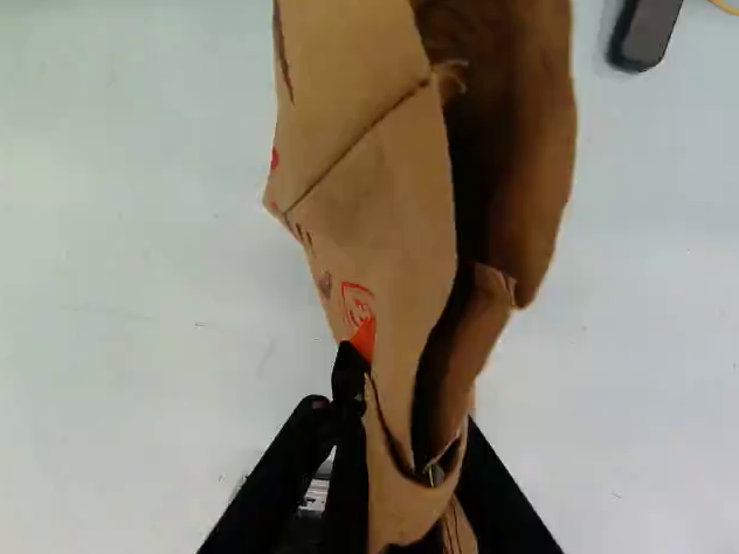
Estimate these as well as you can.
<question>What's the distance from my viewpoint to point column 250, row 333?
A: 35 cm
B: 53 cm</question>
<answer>B: 53 cm</answer>
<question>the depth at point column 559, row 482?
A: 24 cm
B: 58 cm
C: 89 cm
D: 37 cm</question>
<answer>B: 58 cm</answer>
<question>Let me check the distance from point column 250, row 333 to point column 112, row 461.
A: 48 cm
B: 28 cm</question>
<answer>A: 48 cm</answer>
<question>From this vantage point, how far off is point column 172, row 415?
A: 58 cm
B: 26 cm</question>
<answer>A: 58 cm</answer>
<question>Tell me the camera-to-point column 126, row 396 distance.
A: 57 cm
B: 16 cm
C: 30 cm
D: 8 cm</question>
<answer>A: 57 cm</answer>
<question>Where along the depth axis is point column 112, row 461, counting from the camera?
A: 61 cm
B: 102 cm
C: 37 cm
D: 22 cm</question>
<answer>A: 61 cm</answer>
